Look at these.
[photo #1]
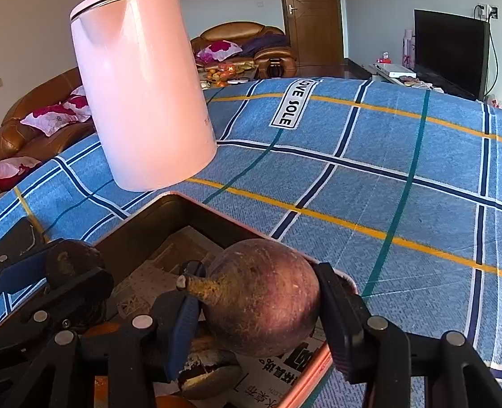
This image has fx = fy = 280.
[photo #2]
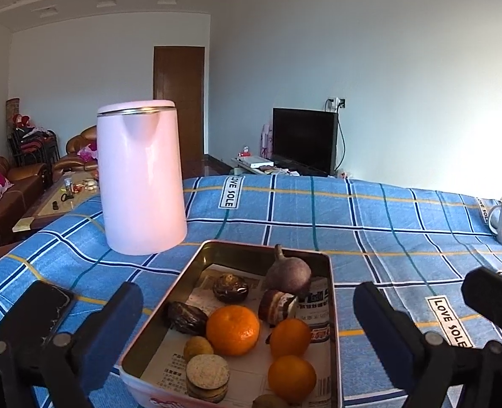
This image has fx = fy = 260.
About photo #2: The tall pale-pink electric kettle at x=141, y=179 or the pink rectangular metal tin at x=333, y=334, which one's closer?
the pink rectangular metal tin
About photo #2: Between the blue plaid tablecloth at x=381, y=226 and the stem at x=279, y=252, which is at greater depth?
the blue plaid tablecloth
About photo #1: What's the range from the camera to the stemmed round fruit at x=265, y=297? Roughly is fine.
3 inches
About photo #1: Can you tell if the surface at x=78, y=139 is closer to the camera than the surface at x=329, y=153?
no
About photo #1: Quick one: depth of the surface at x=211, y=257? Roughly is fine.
8 inches
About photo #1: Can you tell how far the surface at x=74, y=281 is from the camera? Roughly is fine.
4 inches
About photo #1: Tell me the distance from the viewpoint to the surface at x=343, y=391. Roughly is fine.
5 inches
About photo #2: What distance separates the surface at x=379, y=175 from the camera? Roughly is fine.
62 inches
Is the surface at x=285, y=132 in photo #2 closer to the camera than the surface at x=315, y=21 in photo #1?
yes
